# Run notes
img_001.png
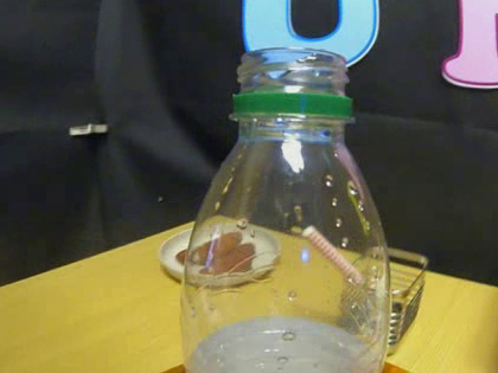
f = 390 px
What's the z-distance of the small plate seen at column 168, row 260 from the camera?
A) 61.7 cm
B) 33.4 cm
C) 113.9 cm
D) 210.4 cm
A) 61.7 cm
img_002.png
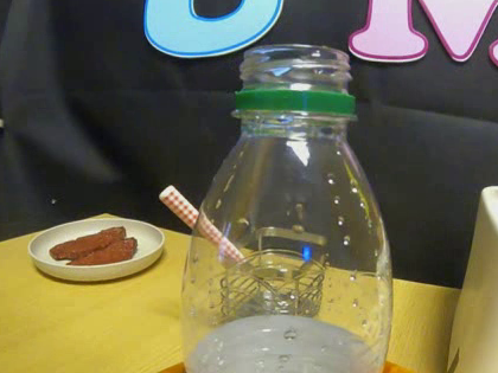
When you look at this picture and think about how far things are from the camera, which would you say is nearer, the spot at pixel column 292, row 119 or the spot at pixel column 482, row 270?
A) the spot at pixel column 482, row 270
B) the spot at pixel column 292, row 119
B) the spot at pixel column 292, row 119
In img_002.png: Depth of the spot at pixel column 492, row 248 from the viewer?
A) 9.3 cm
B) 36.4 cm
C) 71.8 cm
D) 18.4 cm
D) 18.4 cm
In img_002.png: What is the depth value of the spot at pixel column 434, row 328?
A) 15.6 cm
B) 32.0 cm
B) 32.0 cm
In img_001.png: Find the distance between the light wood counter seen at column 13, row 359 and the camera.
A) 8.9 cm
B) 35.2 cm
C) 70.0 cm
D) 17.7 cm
B) 35.2 cm
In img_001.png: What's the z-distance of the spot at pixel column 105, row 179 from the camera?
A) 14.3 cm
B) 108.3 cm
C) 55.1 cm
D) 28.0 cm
B) 108.3 cm
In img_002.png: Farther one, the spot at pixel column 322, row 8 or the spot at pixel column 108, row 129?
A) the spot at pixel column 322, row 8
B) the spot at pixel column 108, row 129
B) the spot at pixel column 108, row 129
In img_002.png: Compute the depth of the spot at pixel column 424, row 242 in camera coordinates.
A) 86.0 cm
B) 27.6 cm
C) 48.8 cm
C) 48.8 cm
